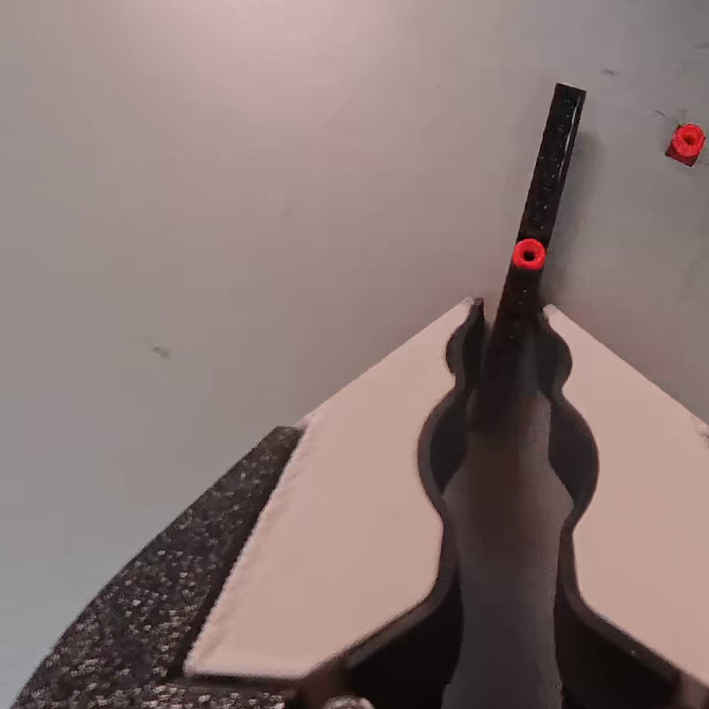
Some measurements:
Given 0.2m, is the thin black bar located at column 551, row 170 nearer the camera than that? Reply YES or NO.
YES
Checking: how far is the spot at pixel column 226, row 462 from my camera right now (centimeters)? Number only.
15.8
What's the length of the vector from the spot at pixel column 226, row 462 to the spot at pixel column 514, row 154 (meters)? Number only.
0.103
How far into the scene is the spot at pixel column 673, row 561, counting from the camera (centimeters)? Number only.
6.8
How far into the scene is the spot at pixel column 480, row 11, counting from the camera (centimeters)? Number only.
16.7
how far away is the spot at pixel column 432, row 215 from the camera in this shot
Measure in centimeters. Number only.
16.0
